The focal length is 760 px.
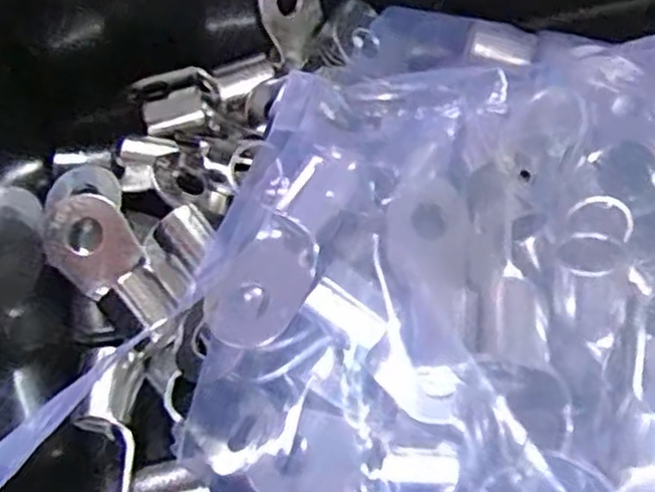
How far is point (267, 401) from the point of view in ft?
0.628

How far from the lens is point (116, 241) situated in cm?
21.9

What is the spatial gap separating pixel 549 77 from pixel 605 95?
1.6cm

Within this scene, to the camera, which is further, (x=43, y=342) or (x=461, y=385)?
(x=43, y=342)

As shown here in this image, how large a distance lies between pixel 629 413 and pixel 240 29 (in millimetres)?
178

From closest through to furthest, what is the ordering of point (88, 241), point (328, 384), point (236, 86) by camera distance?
point (328, 384), point (88, 241), point (236, 86)

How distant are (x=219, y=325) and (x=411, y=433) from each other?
54 millimetres

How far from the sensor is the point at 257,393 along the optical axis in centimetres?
19.2

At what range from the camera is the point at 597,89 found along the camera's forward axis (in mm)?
206

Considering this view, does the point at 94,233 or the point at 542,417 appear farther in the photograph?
the point at 94,233

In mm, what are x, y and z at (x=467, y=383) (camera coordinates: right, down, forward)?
(34, 33, 181)

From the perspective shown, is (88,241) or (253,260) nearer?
(253,260)

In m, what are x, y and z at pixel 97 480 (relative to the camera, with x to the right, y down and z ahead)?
(-0.062, 0.063, 0.208)

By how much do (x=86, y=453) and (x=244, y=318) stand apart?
62 millimetres

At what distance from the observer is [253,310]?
0.192 m

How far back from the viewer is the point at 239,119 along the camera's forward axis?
0.254 metres

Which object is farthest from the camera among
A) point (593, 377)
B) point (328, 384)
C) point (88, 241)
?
point (88, 241)

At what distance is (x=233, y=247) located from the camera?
7.93 inches

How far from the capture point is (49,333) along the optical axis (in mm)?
215

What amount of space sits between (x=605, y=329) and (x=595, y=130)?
0.199 ft

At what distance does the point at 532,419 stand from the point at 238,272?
81 mm

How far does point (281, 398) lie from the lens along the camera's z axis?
19.2 centimetres

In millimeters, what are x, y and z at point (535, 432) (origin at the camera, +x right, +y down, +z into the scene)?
(48, 43, 175)
